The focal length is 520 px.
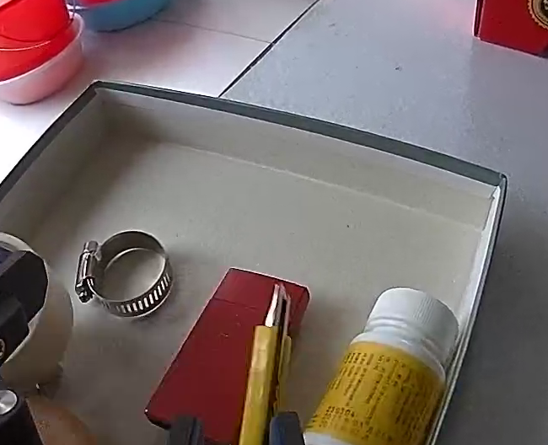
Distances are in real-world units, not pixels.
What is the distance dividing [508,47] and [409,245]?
184mm

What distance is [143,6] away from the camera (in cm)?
133.4

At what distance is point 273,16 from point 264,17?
25 mm

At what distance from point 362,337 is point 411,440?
3.7 cm

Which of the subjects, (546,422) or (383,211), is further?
(383,211)

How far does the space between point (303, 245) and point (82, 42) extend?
137.3 centimetres

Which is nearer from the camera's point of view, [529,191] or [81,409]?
[81,409]

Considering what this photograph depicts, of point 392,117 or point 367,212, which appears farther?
point 392,117

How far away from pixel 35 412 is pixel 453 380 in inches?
5.30

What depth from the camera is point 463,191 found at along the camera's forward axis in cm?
20.4

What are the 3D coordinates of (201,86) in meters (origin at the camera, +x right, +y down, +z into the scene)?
(-0.160, -0.315, 1.160)

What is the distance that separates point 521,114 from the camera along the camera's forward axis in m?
0.265

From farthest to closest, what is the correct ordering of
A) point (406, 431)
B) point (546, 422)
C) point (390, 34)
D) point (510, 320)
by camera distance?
1. point (390, 34)
2. point (510, 320)
3. point (546, 422)
4. point (406, 431)

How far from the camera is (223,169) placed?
0.248 meters

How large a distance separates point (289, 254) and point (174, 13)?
1.343m

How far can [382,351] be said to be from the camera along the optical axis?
151 mm

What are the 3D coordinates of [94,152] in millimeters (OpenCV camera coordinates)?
(-94, -39, 264)

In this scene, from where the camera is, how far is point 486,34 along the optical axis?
0.995 feet

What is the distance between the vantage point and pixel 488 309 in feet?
0.647

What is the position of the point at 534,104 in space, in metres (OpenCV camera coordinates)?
(0.150, -0.072, 0.270)

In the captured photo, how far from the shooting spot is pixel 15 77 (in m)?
1.141

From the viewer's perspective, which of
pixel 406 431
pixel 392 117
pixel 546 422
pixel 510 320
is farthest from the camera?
pixel 392 117

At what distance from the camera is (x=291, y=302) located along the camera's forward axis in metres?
0.184
